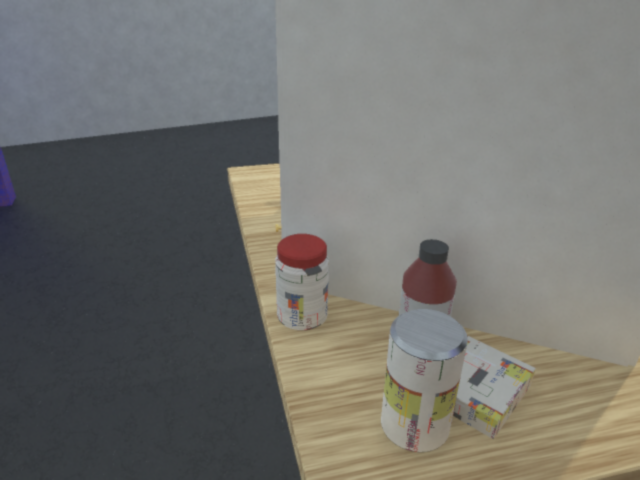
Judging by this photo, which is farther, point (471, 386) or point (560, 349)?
point (560, 349)

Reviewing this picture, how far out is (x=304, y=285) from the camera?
604 mm

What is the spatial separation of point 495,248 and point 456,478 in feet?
0.800

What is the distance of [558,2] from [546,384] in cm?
37.9

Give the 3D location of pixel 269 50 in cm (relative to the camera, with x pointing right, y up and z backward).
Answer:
(-32.1, 120.4, -340.0)

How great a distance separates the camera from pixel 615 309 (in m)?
0.573

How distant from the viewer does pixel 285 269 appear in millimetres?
602

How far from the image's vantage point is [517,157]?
0.535m

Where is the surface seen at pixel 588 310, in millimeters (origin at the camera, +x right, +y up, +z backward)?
(293, -77, -585)

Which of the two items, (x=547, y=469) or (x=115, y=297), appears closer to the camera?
(x=547, y=469)

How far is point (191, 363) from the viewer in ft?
5.168

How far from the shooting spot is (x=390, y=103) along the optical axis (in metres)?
0.556

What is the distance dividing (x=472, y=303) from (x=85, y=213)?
213.3 cm

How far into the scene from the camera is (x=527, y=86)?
501 mm

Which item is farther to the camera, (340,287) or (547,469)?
(340,287)

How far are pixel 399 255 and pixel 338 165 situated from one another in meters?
0.130

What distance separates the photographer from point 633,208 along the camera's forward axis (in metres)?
0.518
